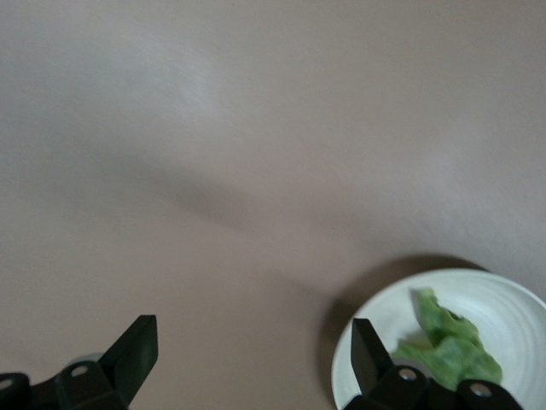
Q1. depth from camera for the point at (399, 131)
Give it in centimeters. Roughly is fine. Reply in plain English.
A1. 27 cm.

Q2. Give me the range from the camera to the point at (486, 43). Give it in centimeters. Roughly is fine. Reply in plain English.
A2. About 26 cm.

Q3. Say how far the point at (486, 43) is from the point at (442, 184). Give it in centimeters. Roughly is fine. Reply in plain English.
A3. 11 cm or so.

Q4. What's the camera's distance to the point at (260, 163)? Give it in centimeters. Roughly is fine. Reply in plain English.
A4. 28 cm, roughly.

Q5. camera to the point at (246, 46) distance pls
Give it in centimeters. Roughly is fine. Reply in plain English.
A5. Close to 27 cm.

